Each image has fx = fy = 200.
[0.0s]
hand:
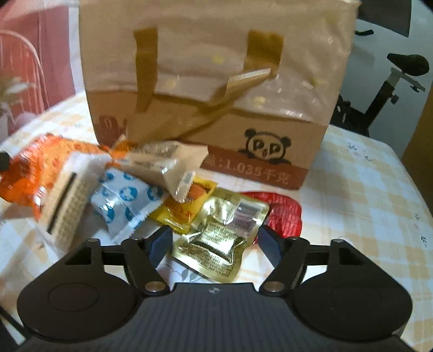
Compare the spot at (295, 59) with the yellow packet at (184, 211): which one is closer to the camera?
The spot at (295, 59)

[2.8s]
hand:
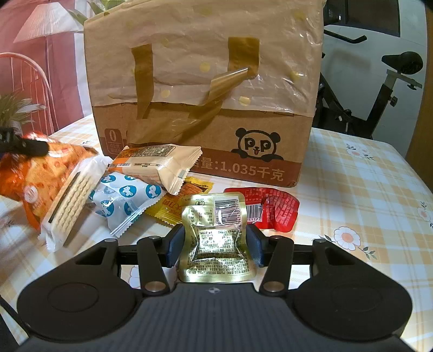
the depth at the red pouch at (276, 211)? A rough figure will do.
171 mm

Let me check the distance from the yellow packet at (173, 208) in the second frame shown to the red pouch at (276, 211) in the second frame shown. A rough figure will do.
94 mm

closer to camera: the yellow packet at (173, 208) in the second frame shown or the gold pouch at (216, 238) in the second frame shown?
The gold pouch

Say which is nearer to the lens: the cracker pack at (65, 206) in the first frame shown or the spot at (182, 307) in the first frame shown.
The spot at (182, 307) in the first frame shown

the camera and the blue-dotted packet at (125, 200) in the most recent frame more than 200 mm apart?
No

